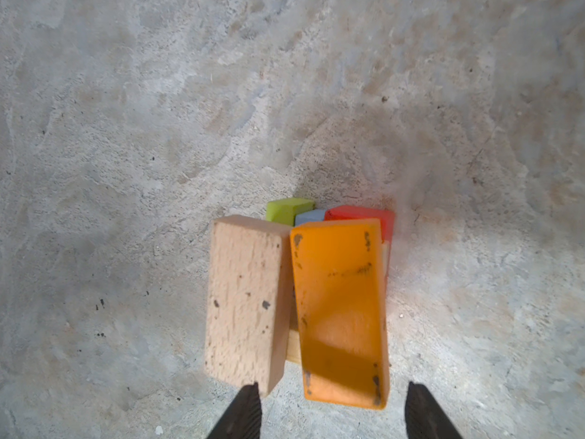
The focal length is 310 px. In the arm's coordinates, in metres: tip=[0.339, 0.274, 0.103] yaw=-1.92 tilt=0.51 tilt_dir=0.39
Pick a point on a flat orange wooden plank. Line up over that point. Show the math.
Flat orange wooden plank: at (340, 309)
Spot straight below the gripper: (341, 381)
Error right in the picture ~ -0.001 m
Error up in the picture ~ 0.023 m
Picture right, in the arm's axes = (cos(yaw), sin(yaw)) = (cos(-1.92), sin(-1.92)) = (-0.342, -0.940)
Picture up, in the arm's axes = (-sin(yaw), cos(yaw)) = (0.940, -0.342)
Move = error right * picture right + error up * picture up = -0.001 * (-0.342, -0.940) + 0.023 * (0.940, -0.342) = (0.022, -0.007) m
Goal = tip + move = (0.339, 0.274) + (0.022, -0.007) = (0.361, 0.267) m
Length of the move = sqrt(0.022**2 + (-0.007)**2) = 0.023 m
Lined up already (within 0.02 m)? 0.023 >= 0.02, so no
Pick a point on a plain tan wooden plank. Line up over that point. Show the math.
Plain tan wooden plank: at (244, 300)
Spot straight below the gripper: (341, 381)
Error right in the picture ~ -0.036 m
Error up in the picture ~ 0.023 m
Picture right, in the arm's axes = (cos(yaw), sin(yaw)) = (cos(-1.92), sin(-1.92)) = (-0.342, -0.940)
Picture up, in the arm's axes = (-sin(yaw), cos(yaw)) = (0.940, -0.342)
Move = error right * picture right + error up * picture up = -0.036 * (-0.342, -0.940) + 0.023 * (0.940, -0.342) = (0.034, 0.026) m
Goal = tip + move = (0.339, 0.274) + (0.034, 0.026) = (0.373, 0.300) m
Length of the move = sqrt(0.034**2 + 0.026**2) = 0.043 m
Lined up already (within 0.02 m)? 0.043 >= 0.02, so no
